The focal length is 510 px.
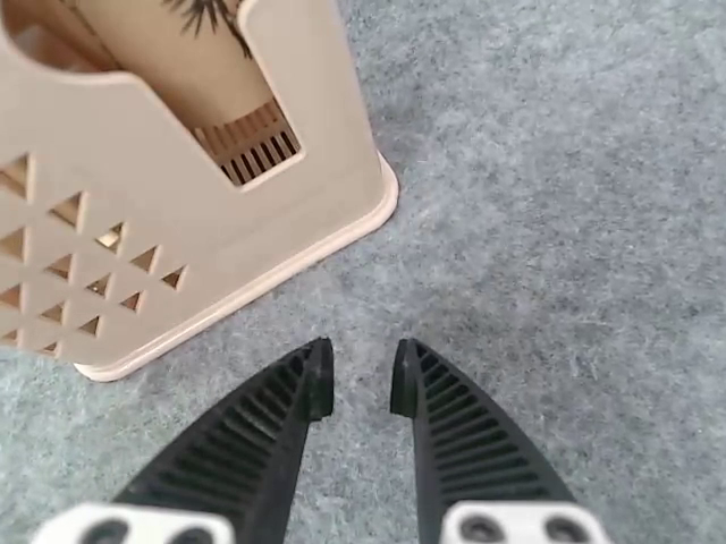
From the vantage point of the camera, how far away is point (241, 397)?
9.9cm

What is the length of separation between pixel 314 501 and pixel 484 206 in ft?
0.385

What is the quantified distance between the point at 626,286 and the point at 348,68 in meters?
0.112

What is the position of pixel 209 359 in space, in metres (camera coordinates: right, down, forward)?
(-0.061, 0.032, 0.189)

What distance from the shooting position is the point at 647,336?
0.530ft

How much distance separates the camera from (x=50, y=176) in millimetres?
112

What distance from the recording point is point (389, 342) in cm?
17.7

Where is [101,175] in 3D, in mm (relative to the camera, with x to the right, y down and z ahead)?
(-63, -23, 119)

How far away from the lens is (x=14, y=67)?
0.090 metres

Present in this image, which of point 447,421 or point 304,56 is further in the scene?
point 304,56

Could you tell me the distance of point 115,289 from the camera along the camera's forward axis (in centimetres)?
15.5

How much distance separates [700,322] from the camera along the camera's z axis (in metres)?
0.160

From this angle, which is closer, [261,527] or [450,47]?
[261,527]

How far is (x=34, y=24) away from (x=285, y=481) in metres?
0.096

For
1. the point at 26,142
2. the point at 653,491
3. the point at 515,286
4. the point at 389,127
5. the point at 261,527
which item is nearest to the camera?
the point at 261,527

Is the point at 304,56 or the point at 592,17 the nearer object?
the point at 304,56

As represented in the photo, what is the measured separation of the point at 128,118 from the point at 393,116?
124mm

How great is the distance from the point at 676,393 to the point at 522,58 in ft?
0.462

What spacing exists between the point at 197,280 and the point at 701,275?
0.166 meters

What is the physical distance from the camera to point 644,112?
19.1cm

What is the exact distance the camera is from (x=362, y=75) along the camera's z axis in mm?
226

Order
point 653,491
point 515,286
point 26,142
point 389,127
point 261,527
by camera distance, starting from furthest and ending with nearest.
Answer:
point 389,127 → point 515,286 → point 653,491 → point 26,142 → point 261,527

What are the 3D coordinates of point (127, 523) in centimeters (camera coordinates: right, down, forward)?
(-3.3, 3.4, 6.9)
